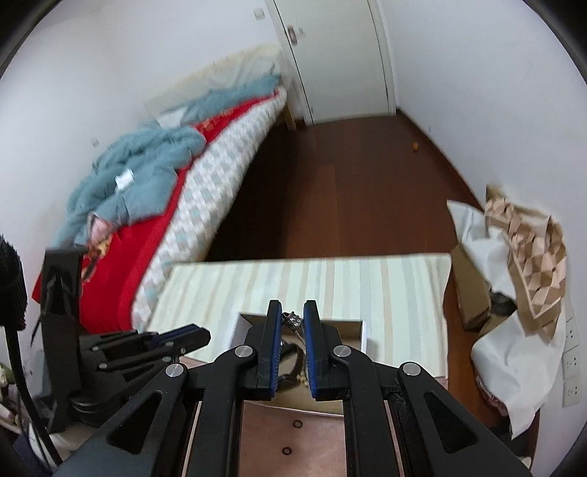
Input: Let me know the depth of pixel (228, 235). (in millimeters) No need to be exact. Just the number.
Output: 1241
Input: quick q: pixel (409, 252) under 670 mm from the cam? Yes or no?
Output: No
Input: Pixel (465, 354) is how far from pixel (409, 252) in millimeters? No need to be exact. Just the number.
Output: 487
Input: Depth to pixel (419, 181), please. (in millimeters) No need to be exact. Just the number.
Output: 1122
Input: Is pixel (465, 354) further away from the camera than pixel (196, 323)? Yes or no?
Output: Yes
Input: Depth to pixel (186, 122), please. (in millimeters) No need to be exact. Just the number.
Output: 1629
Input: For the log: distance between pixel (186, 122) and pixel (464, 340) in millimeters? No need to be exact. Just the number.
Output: 2375
